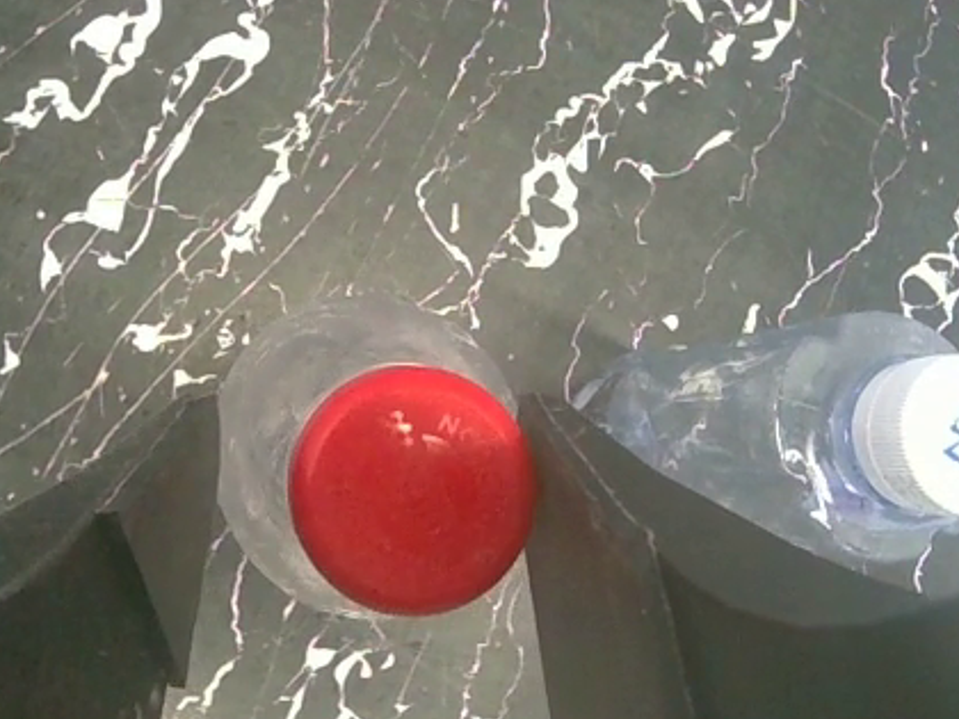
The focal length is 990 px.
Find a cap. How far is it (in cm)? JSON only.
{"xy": [414, 482], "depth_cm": 13.4}
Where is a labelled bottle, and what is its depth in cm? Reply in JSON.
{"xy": [850, 432], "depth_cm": 20.1}
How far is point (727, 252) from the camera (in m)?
0.380
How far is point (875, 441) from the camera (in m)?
0.194
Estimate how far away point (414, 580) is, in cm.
13.4
